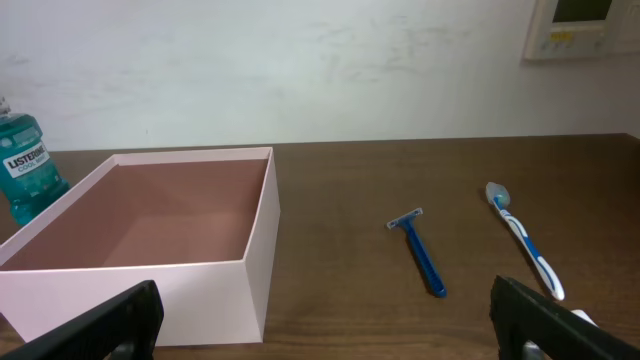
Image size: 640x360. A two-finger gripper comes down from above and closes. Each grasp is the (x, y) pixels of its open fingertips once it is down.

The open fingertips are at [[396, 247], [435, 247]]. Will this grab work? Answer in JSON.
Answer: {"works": true}

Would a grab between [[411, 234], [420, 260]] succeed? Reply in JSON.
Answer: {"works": false, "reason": "too_narrow"}

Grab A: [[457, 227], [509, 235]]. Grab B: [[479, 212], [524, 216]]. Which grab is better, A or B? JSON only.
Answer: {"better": "B", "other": "misses"}

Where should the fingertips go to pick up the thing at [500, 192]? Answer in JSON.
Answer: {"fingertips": [[503, 234], [530, 234]]}

